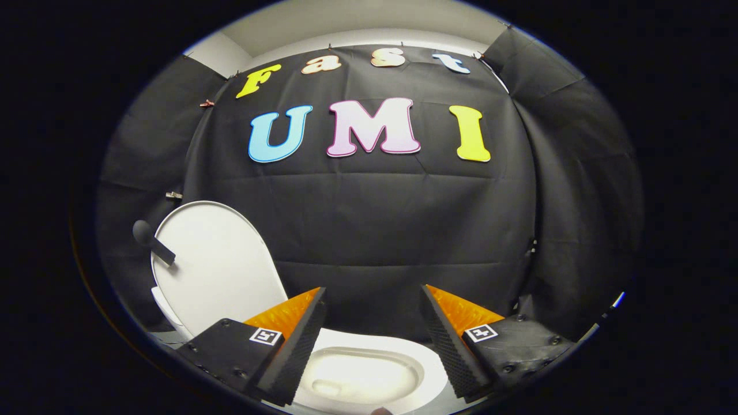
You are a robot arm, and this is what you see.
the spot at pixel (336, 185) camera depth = 69.1 cm
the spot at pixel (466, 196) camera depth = 64.2 cm
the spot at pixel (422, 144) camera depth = 64.9 cm
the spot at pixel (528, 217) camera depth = 60.4 cm
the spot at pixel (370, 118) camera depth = 65.0 cm
